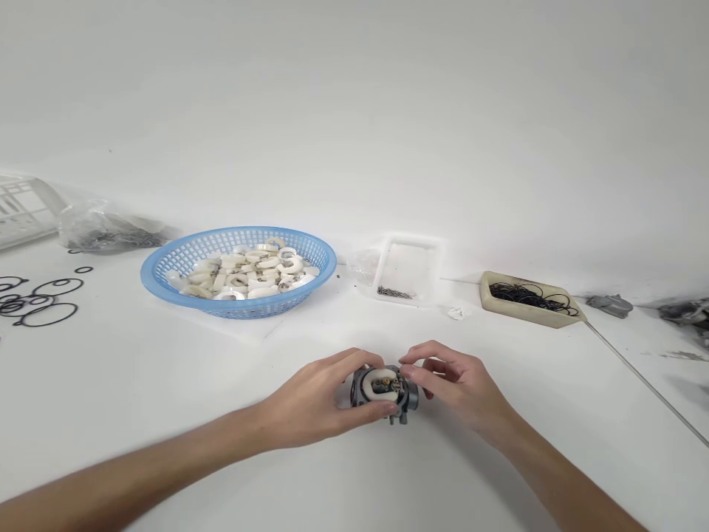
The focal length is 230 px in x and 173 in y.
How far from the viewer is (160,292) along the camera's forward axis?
299mm

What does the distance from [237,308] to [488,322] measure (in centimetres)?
43.0

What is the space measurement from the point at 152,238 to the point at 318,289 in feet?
1.35

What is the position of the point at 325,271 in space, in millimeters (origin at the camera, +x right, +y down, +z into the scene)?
(-46, 11, 377)

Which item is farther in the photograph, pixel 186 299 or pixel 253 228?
pixel 253 228

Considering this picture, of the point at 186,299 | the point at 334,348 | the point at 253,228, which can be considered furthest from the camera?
the point at 253,228

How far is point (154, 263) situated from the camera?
350 millimetres

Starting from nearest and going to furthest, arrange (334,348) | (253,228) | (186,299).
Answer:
(186,299), (334,348), (253,228)

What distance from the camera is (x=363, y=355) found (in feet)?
0.81

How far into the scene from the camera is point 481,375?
0.24 metres

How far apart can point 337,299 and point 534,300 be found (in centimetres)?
41.0

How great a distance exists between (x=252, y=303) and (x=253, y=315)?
0.180ft

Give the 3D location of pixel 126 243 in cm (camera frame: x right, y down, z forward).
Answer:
(-48.6, -6.2, 51.1)

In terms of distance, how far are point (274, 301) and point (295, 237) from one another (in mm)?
220

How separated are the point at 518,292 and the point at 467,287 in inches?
3.94

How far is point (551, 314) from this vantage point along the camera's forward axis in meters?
0.43

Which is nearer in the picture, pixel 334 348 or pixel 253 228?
pixel 334 348

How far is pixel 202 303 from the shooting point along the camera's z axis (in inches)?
11.81

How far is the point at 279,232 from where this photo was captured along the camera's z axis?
501 millimetres

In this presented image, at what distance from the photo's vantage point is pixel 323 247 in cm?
45.8

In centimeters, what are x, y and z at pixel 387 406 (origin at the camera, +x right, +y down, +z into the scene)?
(3.2, 18.1, 22.9)

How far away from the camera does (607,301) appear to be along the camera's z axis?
50.4 centimetres
